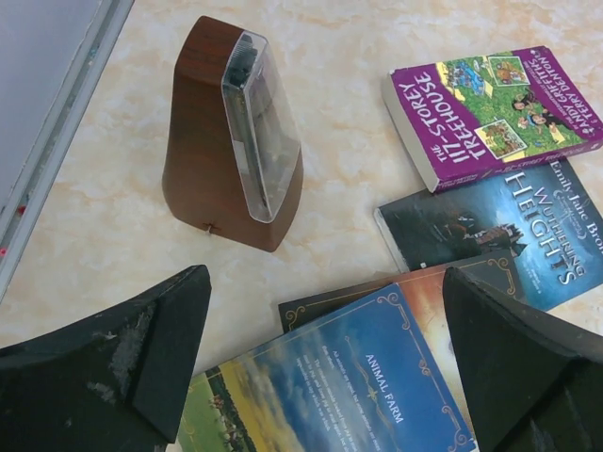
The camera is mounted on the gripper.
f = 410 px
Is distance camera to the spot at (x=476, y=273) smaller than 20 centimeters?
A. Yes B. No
B
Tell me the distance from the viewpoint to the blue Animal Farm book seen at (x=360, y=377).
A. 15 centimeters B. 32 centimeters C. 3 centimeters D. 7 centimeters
B
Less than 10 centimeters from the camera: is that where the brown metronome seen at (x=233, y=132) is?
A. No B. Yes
A
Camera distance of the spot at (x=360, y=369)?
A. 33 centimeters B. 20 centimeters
A
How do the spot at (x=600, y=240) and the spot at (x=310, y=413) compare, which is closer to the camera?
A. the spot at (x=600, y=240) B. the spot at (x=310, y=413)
B
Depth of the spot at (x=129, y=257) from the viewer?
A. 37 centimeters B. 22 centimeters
A
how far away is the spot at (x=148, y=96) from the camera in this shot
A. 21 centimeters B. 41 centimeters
B
